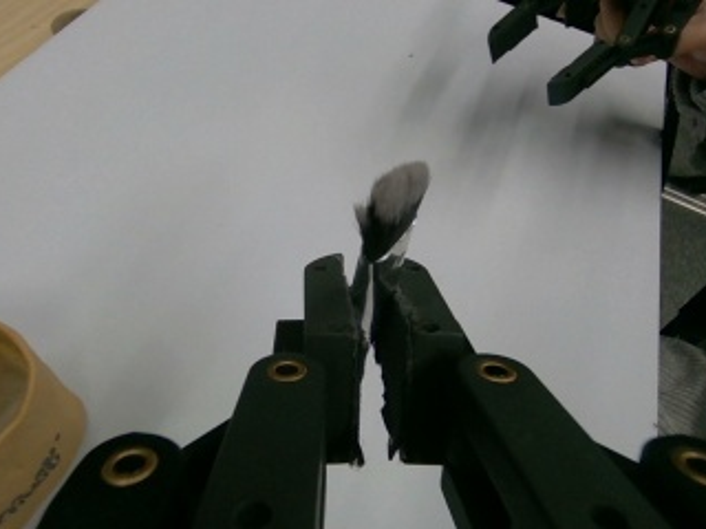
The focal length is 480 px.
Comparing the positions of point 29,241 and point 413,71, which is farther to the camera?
point 413,71

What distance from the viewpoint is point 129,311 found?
10.44 inches

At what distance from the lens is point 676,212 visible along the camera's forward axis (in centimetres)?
138.1

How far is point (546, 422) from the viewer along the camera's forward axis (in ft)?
0.208

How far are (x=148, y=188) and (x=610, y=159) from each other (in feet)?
1.227

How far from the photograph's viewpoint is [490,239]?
1.144 ft

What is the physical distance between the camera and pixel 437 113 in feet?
1.335

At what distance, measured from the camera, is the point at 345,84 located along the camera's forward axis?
402 mm

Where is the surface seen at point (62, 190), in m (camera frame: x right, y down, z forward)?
(-0.188, -0.048, 0.295)

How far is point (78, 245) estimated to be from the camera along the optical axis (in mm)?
278

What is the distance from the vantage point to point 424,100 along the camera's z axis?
41.2 centimetres

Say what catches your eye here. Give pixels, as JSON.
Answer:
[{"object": "small brush", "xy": [391, 217]}]

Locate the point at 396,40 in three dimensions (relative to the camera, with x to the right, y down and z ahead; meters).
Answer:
(0.039, -0.209, 0.446)

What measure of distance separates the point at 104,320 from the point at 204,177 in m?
0.118

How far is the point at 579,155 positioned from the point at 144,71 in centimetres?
36.3

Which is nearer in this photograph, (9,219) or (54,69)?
(9,219)

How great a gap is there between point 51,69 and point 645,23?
404 millimetres

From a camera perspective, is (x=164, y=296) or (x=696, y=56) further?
(x=696, y=56)
